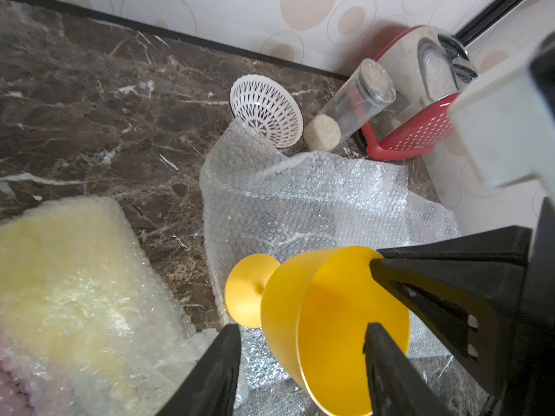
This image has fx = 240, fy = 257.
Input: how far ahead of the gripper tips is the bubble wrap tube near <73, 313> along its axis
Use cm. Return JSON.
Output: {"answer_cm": 4.6}
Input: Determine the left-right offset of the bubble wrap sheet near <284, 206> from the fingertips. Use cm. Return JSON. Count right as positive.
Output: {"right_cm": -2.6}
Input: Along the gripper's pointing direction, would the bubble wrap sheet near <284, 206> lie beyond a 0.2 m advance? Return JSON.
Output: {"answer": true}
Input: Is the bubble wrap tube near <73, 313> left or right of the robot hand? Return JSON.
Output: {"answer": "left"}
